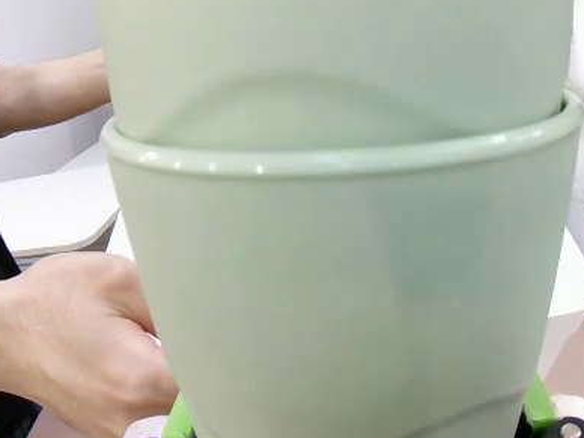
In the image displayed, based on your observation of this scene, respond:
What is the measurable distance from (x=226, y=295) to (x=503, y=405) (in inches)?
2.04

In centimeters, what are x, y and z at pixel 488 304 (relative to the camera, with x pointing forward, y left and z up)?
(7.2, -2.7, -1.2)

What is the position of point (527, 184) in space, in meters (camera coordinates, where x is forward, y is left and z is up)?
(0.066, -0.030, 0.004)

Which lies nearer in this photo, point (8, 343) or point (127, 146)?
point (127, 146)

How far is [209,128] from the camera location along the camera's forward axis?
0.064 metres

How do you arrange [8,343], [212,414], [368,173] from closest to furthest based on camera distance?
1. [368,173]
2. [212,414]
3. [8,343]

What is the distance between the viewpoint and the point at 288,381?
7.6cm

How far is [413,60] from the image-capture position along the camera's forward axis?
58 millimetres

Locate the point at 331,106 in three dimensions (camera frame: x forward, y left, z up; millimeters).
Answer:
(60, -4, 13)

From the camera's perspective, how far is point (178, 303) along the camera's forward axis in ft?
0.258

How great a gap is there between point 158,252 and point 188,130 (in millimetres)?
20

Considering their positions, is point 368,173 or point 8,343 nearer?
point 368,173

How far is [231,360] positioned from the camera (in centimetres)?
7.8

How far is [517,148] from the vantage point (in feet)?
0.206

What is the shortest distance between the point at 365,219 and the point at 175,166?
0.024 metres

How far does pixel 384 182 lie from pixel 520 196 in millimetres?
20

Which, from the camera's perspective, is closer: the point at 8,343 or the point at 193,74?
the point at 193,74

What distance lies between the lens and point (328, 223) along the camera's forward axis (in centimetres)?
6.4

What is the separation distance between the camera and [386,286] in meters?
0.067

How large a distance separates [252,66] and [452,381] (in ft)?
0.173

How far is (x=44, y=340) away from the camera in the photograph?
0.237m

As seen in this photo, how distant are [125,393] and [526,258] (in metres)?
0.200

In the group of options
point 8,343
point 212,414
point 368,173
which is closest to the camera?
point 368,173
